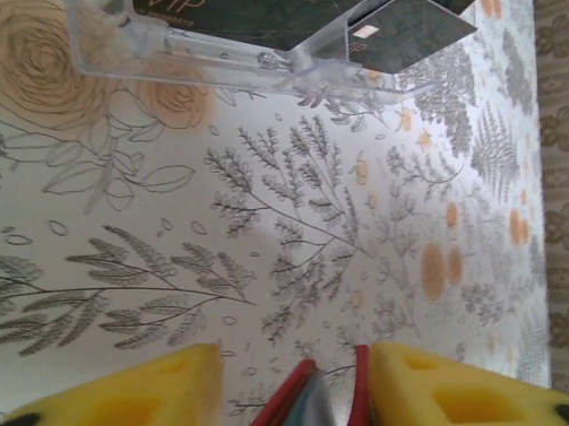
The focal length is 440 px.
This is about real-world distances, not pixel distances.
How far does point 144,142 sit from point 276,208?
65 mm

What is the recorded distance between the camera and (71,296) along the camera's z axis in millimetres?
123

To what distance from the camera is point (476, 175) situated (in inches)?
14.96

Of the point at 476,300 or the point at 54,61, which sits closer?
the point at 54,61

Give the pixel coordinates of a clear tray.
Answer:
(148,48)

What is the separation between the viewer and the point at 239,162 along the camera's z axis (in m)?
0.172

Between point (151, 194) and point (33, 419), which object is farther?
point (151, 194)

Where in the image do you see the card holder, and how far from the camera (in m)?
(250,68), 0.178 m

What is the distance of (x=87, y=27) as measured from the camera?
129mm

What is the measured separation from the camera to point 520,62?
0.528 m

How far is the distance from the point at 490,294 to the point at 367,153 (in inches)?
8.97

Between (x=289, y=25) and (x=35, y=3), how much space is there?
88 millimetres

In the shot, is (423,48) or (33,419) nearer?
(33,419)

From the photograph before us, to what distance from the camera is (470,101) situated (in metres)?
0.378

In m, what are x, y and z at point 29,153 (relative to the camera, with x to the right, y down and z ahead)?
(-0.068, -0.016, 0.116)

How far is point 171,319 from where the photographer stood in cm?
14.6

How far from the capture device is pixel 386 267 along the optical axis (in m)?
0.254

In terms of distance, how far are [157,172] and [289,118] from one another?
73mm

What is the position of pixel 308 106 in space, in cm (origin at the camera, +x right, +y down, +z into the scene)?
(1.1, -5.0, 20.7)
